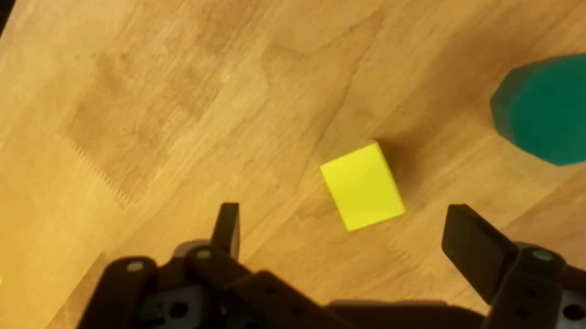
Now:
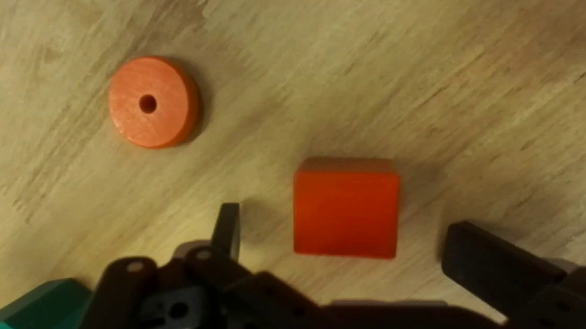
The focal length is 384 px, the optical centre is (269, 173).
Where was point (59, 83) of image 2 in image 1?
out of view
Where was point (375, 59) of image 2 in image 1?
out of view
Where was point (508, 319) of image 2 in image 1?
on the gripper
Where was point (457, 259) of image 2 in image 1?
on the gripper
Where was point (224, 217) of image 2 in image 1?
on the gripper
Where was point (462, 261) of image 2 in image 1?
on the gripper
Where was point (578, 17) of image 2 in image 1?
out of view
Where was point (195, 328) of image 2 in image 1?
on the gripper
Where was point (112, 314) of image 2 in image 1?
on the gripper
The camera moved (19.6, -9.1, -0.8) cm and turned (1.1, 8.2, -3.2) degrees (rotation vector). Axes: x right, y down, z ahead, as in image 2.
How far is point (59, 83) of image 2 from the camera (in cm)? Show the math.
Same point in image 1: out of view, so can't triangulate
Depth by eye: about 17.0 cm
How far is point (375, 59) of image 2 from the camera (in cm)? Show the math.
Same point in image 1: out of view, so can't triangulate
Depth by eye: about 14.2 cm
